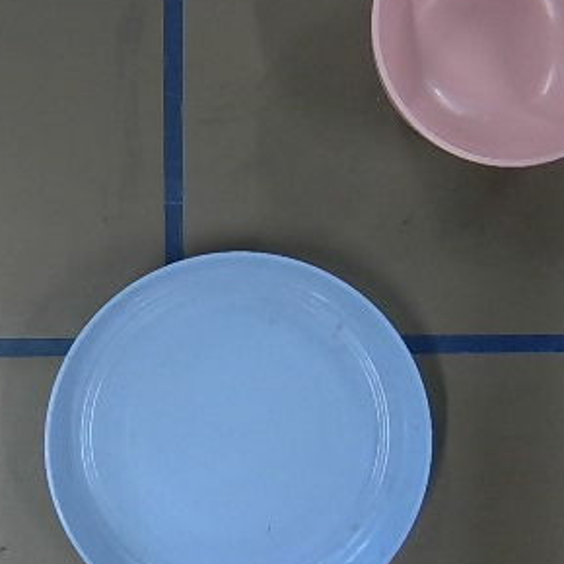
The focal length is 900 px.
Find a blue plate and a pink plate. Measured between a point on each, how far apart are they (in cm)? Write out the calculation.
Blue plate: at (238, 419), depth ≈ 49.1 cm
Pink plate: at (514, 18), depth ≈ 47.8 cm
Offset across the image ≈ 25.9 cm
Depth offset = 49.1 - 47.8 = 1.3 cm
Distance = √(offset across the image² + depth offset²) = √(25.9² + 1.3²) = 25.9 cm
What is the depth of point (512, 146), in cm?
45.3
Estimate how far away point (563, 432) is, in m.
0.50
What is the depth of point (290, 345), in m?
0.49
